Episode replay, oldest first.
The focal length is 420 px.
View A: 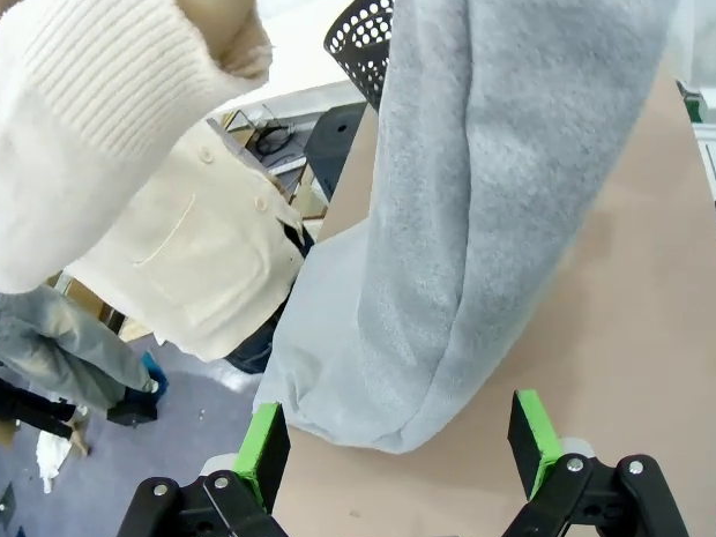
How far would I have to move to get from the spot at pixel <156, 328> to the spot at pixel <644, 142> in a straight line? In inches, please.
It comes to 30.4 inches.

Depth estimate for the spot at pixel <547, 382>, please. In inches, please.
Approximately 15.9 inches.

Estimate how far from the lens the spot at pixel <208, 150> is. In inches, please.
Its depth is about 21.7 inches.

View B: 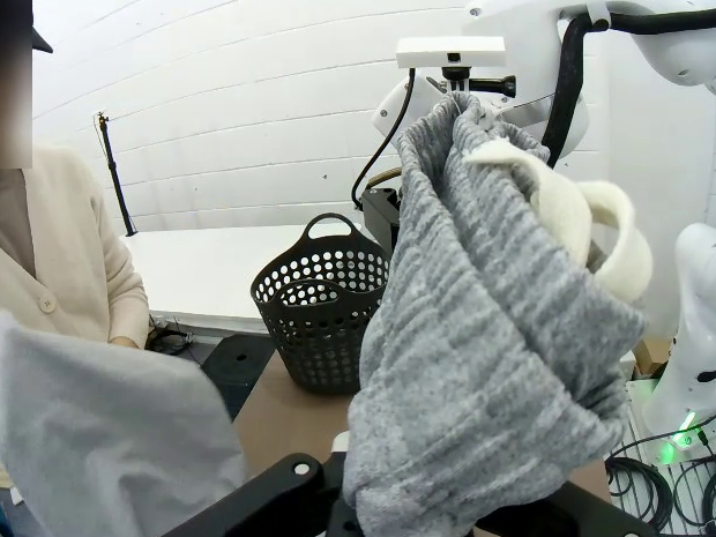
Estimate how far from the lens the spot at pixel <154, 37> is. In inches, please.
Depth: 64.3 inches.

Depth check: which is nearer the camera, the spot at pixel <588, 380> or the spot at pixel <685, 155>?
The spot at pixel <588, 380>.

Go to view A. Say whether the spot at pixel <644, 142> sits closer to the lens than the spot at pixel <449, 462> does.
no

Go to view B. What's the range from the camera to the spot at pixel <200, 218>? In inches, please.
About 78.9 inches.

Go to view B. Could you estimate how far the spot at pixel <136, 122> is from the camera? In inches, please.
Looks like 72.7 inches.

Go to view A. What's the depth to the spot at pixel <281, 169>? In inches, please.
The spot at pixel <281, 169> sits about 79.6 inches away.

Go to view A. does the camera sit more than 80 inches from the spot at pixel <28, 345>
no

